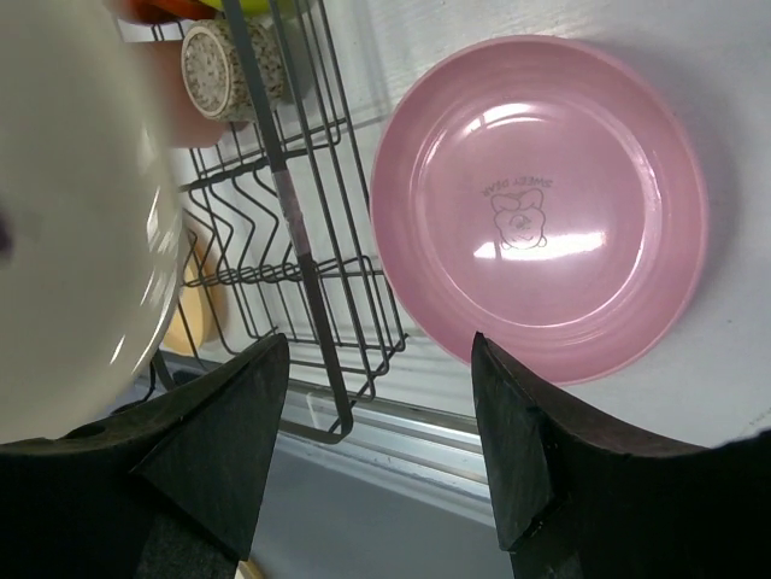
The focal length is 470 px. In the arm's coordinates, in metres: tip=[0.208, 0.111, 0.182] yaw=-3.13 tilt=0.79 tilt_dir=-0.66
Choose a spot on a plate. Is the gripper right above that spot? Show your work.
Plate: pixel (539, 193)
Going straight down, the gripper lands at: (572, 224)
Offset right in the image ≈ -0.022 m
Offset up in the image ≈ 0.015 m
Image right, in the arm's axes = (cos(yaw), sin(yaw)) = (cos(-3.13), sin(-3.13)) = (-1.000, -0.012)
Image up, in the arm's axes = (-sin(yaw), cos(yaw)) = (0.012, -1.000)
Move = offset right × image right + offset up × image up = -0.022 × (-1.000, -0.012) + 0.015 × (0.012, -1.000) = (0.022, -0.015) m
Goal = tip + move = (0.208, 0.111) + (0.022, -0.015) = (0.230, 0.096) m
Length of the move = √(0.022² + (-0.015)²) = 0.027 m
Lined up (within 0.02 m)? 0.027 ≥ 0.02, so no
